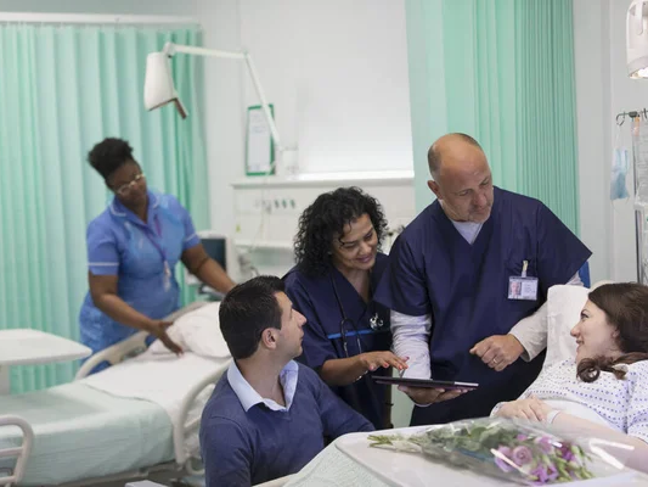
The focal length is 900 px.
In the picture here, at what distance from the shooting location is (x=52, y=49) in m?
4.55

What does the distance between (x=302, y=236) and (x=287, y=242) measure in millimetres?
2107

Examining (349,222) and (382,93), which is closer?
(349,222)

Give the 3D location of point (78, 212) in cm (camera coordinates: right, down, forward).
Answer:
(-128, -16, 468)

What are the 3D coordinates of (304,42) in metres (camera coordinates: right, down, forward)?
(-0.10, -1.06, 4.75)

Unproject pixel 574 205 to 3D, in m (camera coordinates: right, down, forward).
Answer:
(0.89, -0.14, 3.21)

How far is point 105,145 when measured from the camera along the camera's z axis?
11.6 ft

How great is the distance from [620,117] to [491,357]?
3.92ft

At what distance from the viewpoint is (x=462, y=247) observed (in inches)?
95.1

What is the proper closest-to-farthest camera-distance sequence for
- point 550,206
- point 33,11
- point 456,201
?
point 456,201 < point 550,206 < point 33,11

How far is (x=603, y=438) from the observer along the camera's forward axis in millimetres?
1573

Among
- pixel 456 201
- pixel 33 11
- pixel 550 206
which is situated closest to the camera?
pixel 456 201

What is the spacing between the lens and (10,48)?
444 cm

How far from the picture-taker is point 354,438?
1765 millimetres

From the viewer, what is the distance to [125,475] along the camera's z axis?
10.3 feet

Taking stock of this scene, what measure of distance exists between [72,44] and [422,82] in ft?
8.13

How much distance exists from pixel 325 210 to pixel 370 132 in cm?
196

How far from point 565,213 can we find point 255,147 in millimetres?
2267

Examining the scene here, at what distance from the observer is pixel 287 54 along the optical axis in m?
4.87

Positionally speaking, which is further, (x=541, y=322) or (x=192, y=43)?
(x=192, y=43)

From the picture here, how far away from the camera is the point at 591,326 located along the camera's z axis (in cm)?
200

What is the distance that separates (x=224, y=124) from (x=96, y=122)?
2.64 ft

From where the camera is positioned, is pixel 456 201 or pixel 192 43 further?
pixel 192 43
